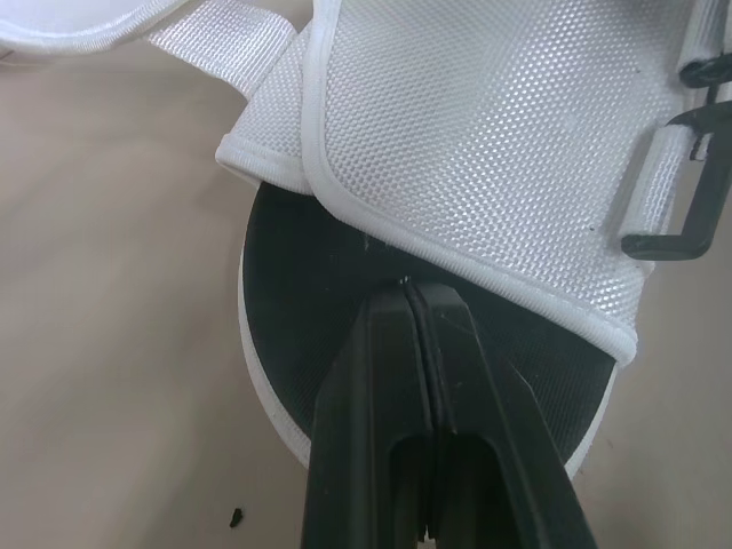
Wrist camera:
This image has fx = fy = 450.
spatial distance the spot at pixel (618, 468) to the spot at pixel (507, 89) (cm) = 8.8
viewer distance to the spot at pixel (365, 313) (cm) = 7.9
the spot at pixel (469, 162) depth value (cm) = 9.4
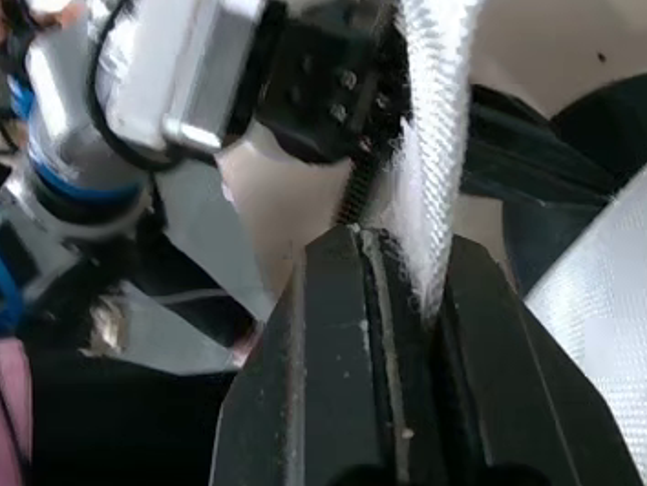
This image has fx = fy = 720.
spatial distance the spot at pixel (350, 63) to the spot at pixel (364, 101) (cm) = 1.1
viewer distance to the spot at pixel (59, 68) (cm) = 28.4
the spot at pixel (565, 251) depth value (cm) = 19.4
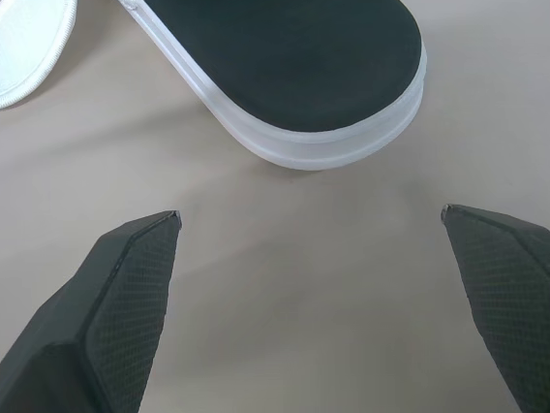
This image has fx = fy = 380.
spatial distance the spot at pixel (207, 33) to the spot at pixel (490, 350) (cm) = 12.5
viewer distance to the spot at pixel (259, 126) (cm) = 12.2
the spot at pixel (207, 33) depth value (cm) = 13.2
